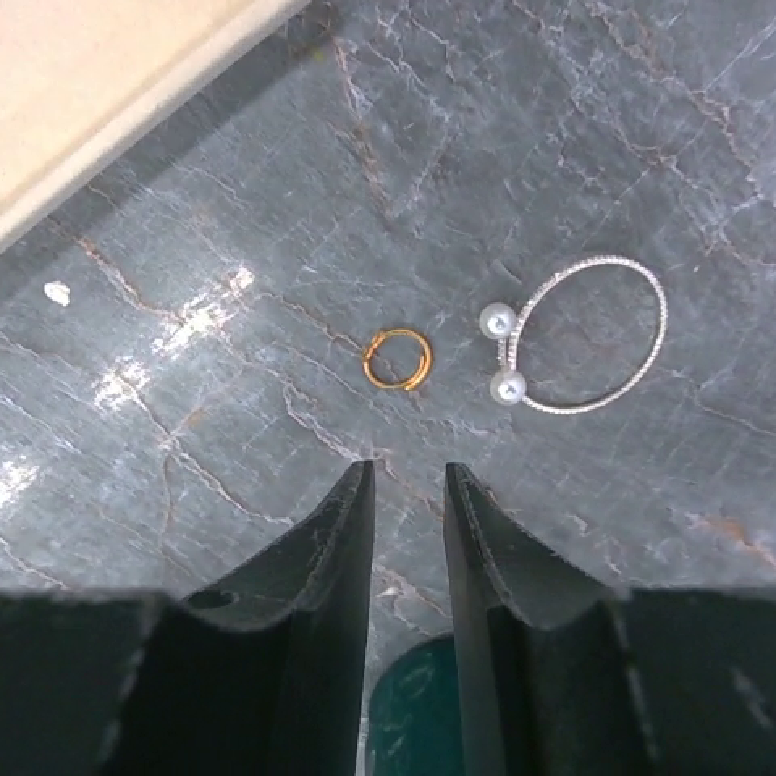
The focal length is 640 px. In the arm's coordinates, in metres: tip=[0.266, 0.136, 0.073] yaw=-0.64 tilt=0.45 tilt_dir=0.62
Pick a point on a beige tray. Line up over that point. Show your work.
Beige tray: pixel (26, 92)
Going straight down, the gripper lands at: (382, 372)
Gap right in the image ~ -0.086 m
Gap up in the image ~ 0.084 m
Image right, in the arm's axes = (cos(yaw), sin(yaw)) = (cos(-0.64), sin(-0.64)) = (0.802, -0.597)
Image up, in the arm's axes = (-sin(yaw), cos(yaw)) = (0.597, 0.802)
Move = gap right * image right + gap up * image up = -0.086 * (0.802, -0.597) + 0.084 * (0.597, 0.802) = (-0.019, 0.119) m
Goal = tip + move = (0.266, 0.136) + (-0.019, 0.119) = (0.247, 0.255) m
Length of the move = sqrt((-0.019)**2 + 0.119**2) = 0.121 m
Already lined up (within 0.02 m)? 0.121 >= 0.02, so no
